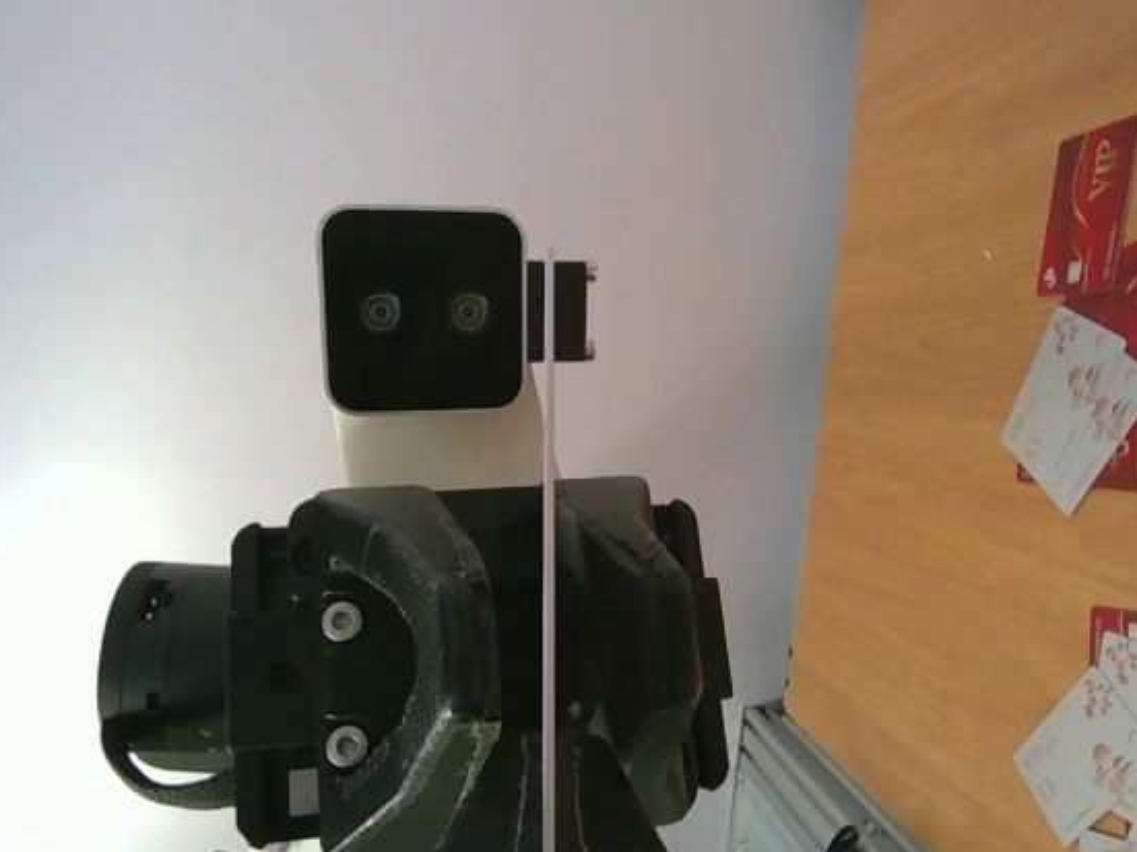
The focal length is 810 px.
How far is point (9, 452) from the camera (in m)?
0.696
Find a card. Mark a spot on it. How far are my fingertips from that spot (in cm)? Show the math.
Where the fingertips would meet: at (550, 776), depth ≈ 9.5 cm
Card: at (1094, 164), depth ≈ 42.3 cm
Ahead = object depth − fingertip depth = 42.3 − 9.5 = 32.8 cm
Right of the fingertips ≈ 28.9 cm
Down from the fingertips ≈ -20.5 cm
Total distance = √(ahead² + right² + down²) = √(32.8² + 28.9² + (-20.5)²) = 48.3 cm
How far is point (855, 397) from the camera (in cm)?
65.8
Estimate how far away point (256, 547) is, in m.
0.165
